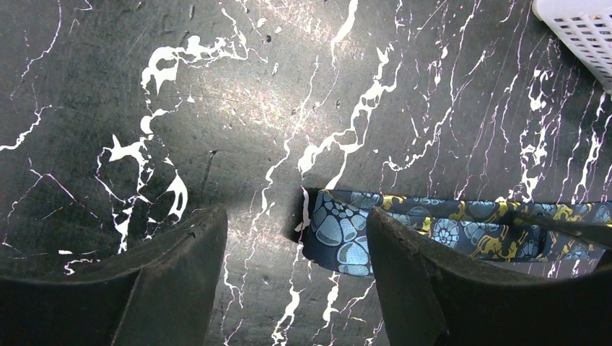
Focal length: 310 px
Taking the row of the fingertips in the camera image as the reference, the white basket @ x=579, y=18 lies above it.
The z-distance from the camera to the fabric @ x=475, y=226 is 27.7 cm.
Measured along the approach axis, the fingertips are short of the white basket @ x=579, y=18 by 18.3 cm.
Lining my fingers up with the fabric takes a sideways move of 15.9 cm to the right.
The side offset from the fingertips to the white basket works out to 23.4 cm to the right.
